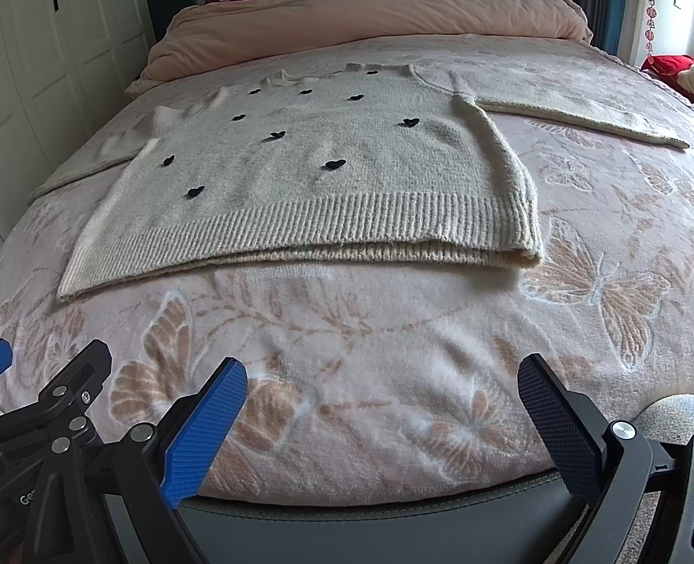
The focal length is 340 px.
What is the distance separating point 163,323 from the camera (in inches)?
10.97

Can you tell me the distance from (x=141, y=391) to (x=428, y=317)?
245 mm

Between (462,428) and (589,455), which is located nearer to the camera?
(589,455)

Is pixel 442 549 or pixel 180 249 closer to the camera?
pixel 442 549

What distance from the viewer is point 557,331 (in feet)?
0.71

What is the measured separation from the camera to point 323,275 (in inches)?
11.05

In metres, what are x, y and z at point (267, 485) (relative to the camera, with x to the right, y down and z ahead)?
(-0.059, 0.141, 0.201)

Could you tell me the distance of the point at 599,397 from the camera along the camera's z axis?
0.18 m

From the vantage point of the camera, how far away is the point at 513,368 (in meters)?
0.21

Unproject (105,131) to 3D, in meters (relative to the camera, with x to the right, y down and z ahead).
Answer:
(-0.617, -0.360, 0.625)

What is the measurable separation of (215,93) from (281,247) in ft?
1.77

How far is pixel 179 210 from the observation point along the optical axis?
1.190ft

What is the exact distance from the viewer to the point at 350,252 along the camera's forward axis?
28.7 centimetres

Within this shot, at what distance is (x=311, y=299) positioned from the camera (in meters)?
0.27

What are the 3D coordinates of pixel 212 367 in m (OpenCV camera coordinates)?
(-0.107, 0.068, 0.247)

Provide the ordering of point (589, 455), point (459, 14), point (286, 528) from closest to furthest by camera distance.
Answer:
point (589, 455) → point (286, 528) → point (459, 14)

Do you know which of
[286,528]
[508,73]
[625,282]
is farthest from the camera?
[508,73]

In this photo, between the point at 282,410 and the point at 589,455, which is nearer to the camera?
the point at 589,455

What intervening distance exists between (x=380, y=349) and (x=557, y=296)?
14.8 cm

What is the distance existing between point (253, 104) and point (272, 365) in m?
0.47

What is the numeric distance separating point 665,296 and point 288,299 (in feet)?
1.12

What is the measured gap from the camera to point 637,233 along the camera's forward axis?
253 millimetres

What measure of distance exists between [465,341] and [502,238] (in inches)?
3.63
